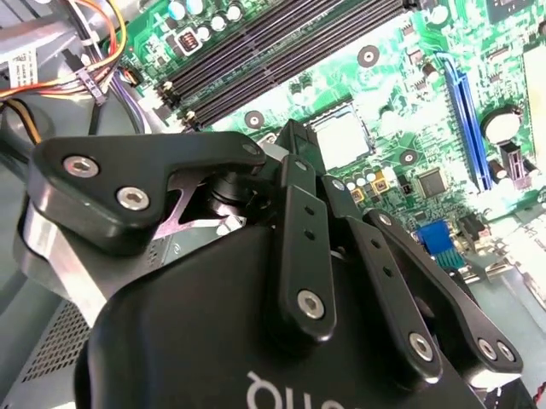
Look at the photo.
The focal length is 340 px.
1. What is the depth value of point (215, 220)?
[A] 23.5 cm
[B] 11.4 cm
[B] 11.4 cm
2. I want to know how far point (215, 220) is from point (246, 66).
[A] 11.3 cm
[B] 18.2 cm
[A] 11.3 cm
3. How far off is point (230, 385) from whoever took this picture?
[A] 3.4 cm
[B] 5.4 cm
[B] 5.4 cm
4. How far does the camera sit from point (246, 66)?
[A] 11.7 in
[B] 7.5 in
[B] 7.5 in
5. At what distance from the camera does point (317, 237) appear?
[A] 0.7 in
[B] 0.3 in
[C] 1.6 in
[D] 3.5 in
[D] 3.5 in
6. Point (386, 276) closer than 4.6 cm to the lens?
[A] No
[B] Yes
[A] No
